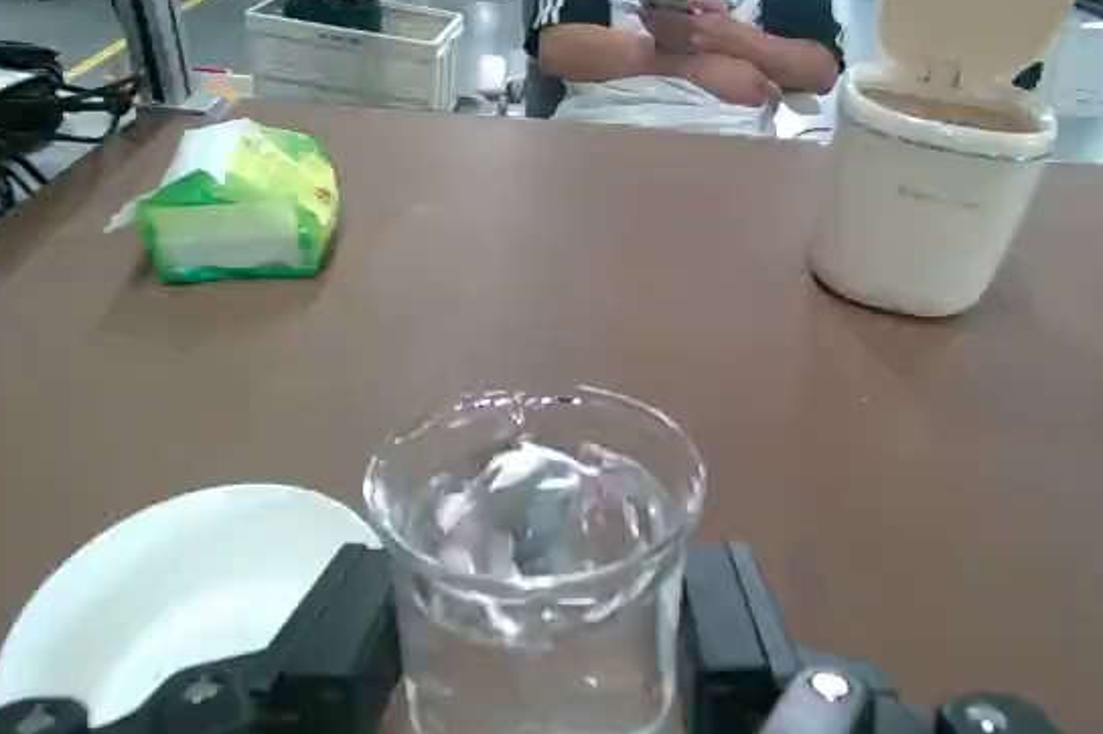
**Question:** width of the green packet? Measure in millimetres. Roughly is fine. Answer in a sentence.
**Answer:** Side to side, the width of the green packet is about 128 millimetres.

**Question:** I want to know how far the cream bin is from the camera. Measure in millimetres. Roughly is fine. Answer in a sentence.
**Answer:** From the lens, the cream bin is about 458 millimetres away.

